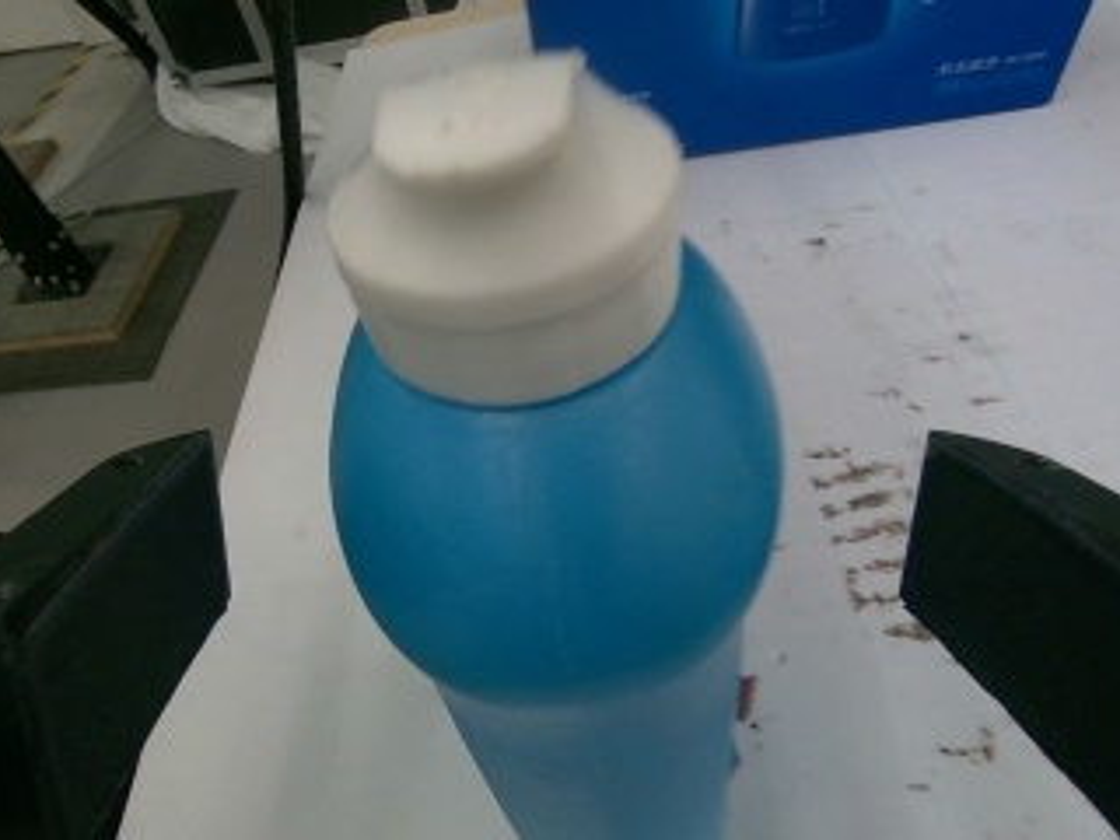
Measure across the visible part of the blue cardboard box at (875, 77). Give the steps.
Physical span ≈ 21.3 cm
Edges: (607, 77), (1058, 77)
Apparent span = 1058 - 607 = 451 px
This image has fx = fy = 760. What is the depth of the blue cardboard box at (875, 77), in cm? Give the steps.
Depth = focal length * physical span / apparent span = 760 * 21.3 / 451 = 35.9 cm
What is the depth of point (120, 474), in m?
0.08
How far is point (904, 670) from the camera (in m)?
0.21
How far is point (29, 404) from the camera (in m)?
1.38
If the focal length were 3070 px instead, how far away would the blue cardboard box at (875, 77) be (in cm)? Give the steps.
Depth = focal length * physical span / apparent span = 3070 * 21.3 / 451 = 145.0 cm
